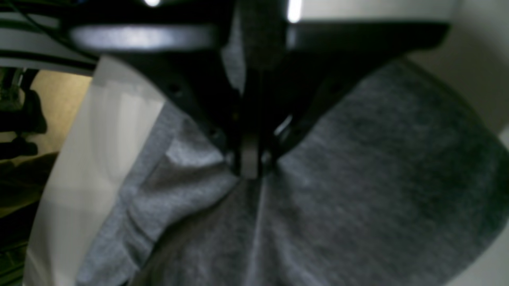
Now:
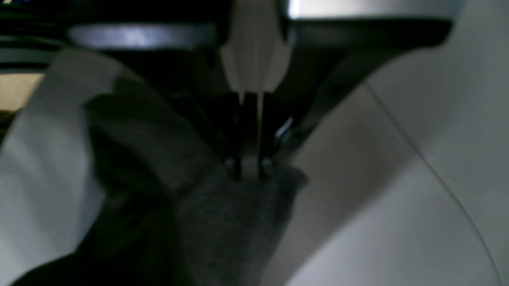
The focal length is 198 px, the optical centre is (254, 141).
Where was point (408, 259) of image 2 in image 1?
out of view
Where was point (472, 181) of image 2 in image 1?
out of view
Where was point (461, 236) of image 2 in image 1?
out of view
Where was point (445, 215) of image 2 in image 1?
out of view
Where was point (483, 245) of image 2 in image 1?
out of view
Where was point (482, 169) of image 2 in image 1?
out of view
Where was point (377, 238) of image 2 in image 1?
out of view
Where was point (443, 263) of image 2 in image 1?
out of view
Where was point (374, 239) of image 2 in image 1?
out of view
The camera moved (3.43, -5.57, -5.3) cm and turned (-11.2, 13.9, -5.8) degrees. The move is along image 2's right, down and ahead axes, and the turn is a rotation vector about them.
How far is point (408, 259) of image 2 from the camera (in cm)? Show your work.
In image 1: out of view, so can't triangulate
Depth ≈ 16.4 cm
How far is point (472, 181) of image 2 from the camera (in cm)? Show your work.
In image 1: out of view, so can't triangulate
Depth ≈ 14.8 cm
